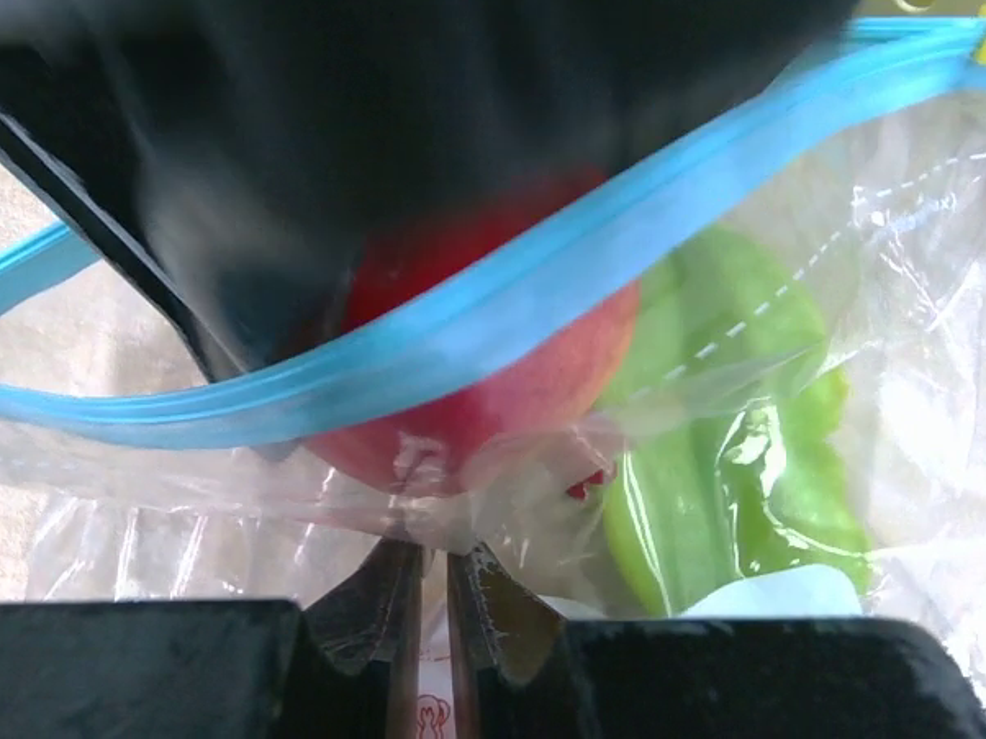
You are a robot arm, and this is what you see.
Input: In the camera image, which side of the bag at (x=719, y=341) is the gripper on: left or right?
Output: left
Input: Holding the camera still, in which sideways direction must the food at (x=729, y=508) be moved to be centred in the image?
Output: left
Input: Would a 80 mm advance along the gripper axis move the fingertips beyond the level of the bag at (x=719, y=341)? Write 1 for yes and 0 for no.
Output: 1
Input: To bring the bag at (x=719, y=341) over to the food at (x=729, y=508), does the robot need to move it down or up in the image?
Output: down
